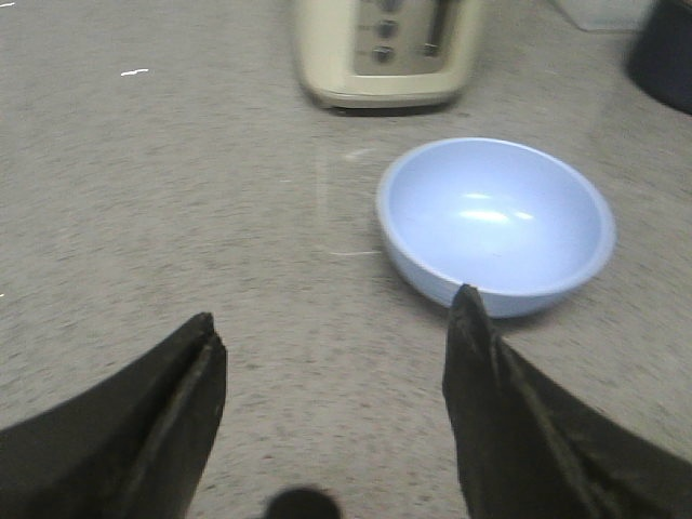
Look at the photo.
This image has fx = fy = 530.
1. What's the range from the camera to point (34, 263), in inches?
Point (34, 263) sits about 13.5 in away.
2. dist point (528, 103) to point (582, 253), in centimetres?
The distance is about 22.6 cm.
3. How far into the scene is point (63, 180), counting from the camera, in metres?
0.399 m from the camera.
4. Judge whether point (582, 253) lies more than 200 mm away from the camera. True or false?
true
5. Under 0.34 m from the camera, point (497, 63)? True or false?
false
